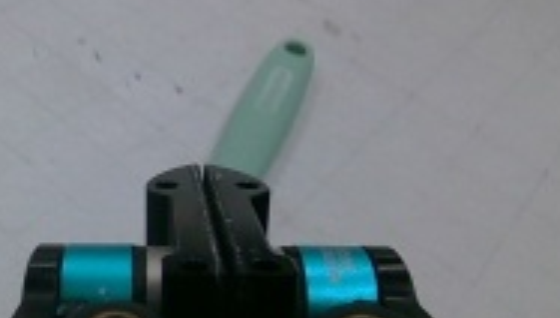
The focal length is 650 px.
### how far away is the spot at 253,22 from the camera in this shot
About 251mm from the camera.

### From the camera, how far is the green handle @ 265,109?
207mm.

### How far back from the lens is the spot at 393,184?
Somewhere near 209mm.

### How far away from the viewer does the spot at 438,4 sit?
About 290mm.

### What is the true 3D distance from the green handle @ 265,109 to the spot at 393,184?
Just about 45mm.

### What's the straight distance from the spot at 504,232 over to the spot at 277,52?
Around 91mm.

